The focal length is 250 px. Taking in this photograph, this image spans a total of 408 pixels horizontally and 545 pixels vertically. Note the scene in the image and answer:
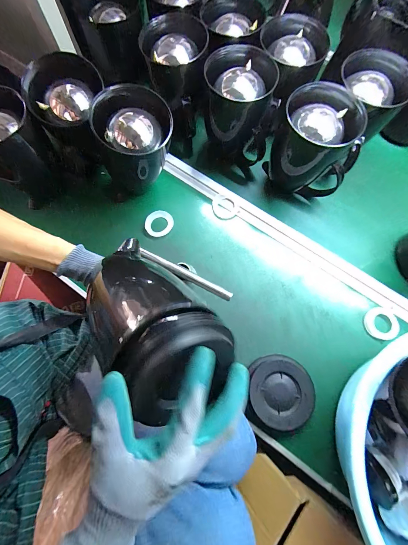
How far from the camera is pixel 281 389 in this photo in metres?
0.457

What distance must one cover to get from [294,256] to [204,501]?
434 millimetres

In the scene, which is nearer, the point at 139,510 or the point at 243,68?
the point at 139,510

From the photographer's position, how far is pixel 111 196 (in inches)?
22.53

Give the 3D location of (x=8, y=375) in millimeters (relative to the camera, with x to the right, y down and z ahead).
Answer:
(-270, 141, 343)

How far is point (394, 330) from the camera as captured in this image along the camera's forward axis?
1.642 feet

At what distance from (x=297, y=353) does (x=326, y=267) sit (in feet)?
0.627

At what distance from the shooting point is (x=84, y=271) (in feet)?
1.232

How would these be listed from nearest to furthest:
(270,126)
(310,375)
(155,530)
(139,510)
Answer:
(139,510)
(155,530)
(310,375)
(270,126)

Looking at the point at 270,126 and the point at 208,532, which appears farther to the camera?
the point at 270,126

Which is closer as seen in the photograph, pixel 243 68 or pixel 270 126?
pixel 243 68

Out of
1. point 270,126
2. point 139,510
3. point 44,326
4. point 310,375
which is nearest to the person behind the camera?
point 139,510

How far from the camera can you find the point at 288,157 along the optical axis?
506 mm

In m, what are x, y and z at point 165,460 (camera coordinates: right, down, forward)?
(-0.030, 0.145, 0.202)

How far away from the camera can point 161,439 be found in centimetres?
21.2

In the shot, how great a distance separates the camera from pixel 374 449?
1.357 feet

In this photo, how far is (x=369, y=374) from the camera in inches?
14.75

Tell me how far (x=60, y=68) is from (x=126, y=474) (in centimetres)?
59.8

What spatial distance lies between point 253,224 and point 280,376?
0.309 metres

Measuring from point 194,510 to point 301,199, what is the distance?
576 millimetres

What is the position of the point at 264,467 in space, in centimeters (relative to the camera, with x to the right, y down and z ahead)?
(10.2, 32.6, 44.4)

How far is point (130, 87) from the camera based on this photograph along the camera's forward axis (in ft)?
1.298

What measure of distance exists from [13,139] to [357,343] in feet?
2.331
